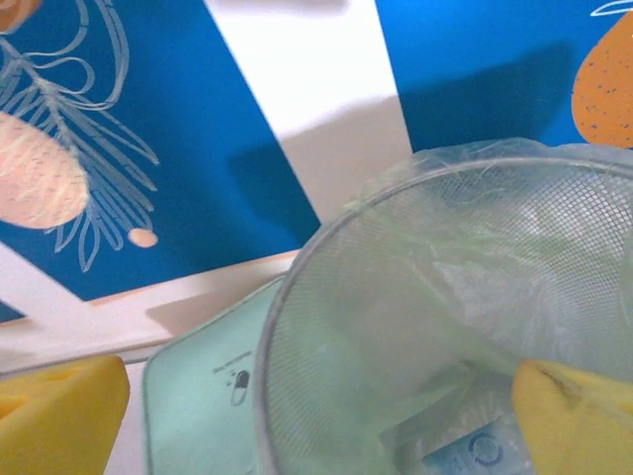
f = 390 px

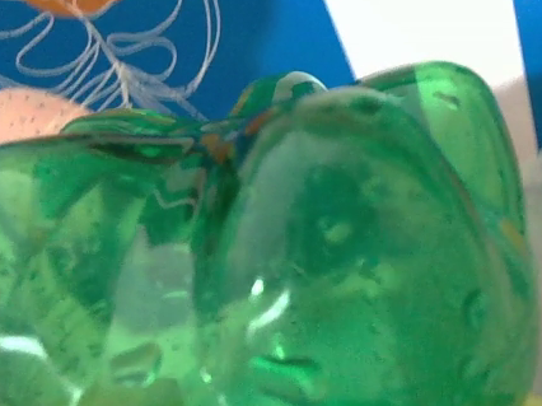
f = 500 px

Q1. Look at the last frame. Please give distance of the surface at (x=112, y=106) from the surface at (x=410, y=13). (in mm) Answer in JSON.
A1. {"answer_mm": 259}

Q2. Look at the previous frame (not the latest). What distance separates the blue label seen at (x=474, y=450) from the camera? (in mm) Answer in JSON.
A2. {"answer_mm": 348}

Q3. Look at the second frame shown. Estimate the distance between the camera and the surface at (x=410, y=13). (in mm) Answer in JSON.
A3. {"answer_mm": 358}

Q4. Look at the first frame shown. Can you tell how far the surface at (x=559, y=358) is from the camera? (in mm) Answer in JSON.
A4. {"answer_mm": 331}

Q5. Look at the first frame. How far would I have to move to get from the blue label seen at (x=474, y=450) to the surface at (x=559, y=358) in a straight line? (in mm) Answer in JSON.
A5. {"answer_mm": 112}

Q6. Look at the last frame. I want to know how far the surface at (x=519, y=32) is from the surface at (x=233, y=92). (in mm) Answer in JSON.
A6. {"answer_mm": 225}

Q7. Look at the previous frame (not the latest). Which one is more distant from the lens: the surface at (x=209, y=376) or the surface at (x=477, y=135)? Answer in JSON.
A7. {"answer": "surface at (x=209, y=376)"}

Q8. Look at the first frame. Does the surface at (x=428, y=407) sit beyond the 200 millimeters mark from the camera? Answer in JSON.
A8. {"answer": true}

